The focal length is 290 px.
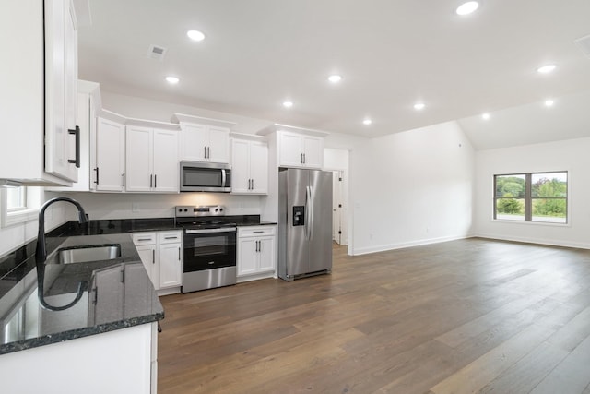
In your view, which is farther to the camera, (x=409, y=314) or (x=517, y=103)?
(x=517, y=103)

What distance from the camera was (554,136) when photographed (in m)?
7.66

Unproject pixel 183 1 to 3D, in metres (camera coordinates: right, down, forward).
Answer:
(-0.80, -1.40, 2.07)

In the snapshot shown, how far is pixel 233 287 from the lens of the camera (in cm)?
414

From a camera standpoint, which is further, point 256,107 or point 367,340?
point 256,107

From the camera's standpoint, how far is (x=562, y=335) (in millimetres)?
2730

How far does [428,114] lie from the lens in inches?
191

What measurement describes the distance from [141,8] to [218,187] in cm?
242

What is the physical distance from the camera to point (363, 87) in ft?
12.0

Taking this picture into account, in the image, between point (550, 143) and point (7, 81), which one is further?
point (550, 143)

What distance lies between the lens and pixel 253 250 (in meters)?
4.42

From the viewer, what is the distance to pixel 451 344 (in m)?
2.56

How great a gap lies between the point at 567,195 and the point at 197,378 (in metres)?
9.80

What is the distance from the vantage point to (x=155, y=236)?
3.66 m

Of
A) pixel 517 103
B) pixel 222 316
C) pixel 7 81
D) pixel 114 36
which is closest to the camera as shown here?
pixel 7 81

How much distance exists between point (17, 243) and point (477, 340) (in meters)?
3.63

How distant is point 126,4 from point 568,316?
16.8ft

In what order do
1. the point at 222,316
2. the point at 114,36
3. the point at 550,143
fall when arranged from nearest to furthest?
the point at 114,36 → the point at 222,316 → the point at 550,143

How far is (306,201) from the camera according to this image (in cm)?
470

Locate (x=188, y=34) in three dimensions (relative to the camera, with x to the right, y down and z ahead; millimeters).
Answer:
(-917, -1398, 2490)

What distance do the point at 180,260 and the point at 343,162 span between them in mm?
4838

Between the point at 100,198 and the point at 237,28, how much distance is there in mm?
2875

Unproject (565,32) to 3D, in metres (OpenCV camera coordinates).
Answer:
(2.27, -1.38, 2.42)
